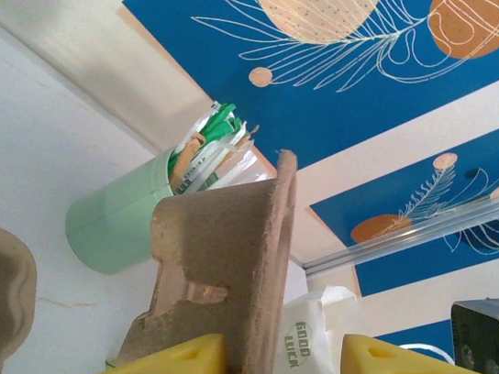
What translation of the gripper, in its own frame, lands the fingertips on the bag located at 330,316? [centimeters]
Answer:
right 4.4 cm, down 14.2 cm, forward 17.9 cm
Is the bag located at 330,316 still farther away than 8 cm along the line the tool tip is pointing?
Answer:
yes
